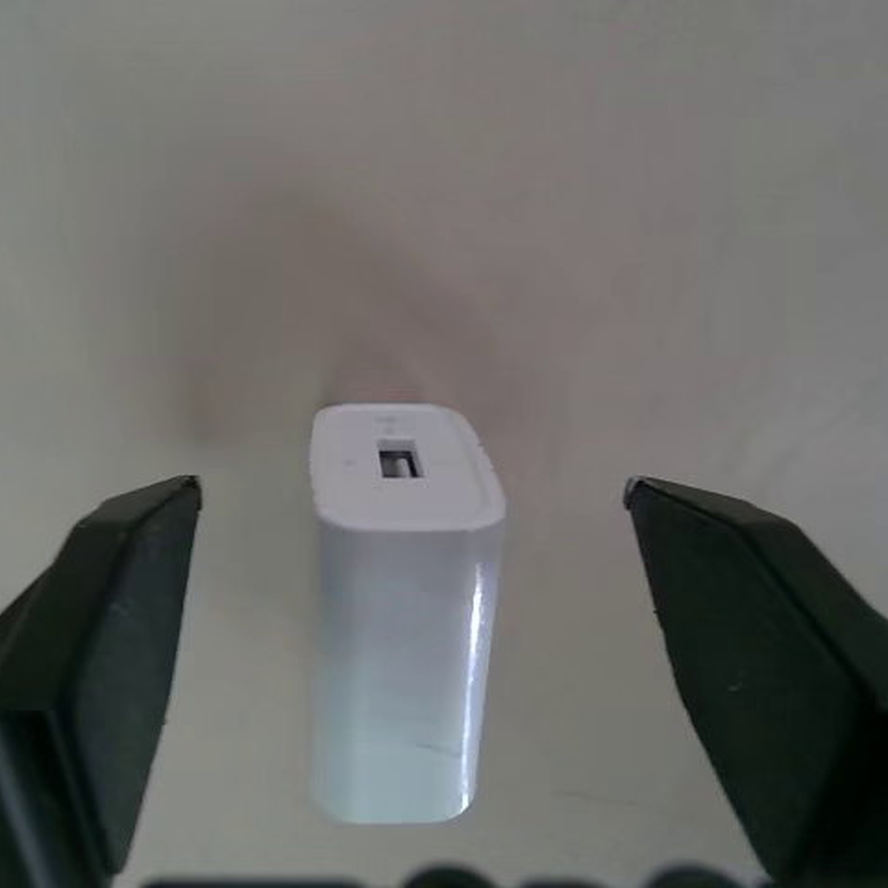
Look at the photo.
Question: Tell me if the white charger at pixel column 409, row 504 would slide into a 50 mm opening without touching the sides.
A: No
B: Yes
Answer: B

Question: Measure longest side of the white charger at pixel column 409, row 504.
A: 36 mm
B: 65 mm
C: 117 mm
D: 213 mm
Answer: B

